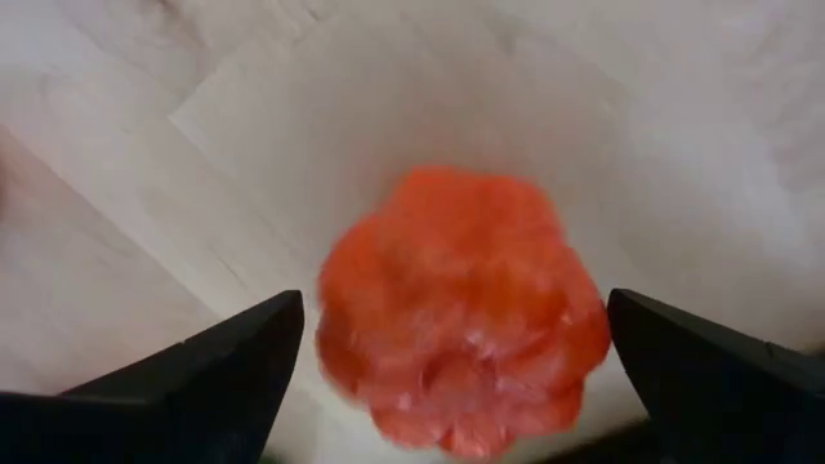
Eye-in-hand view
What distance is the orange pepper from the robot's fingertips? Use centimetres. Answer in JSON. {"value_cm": 1.9}
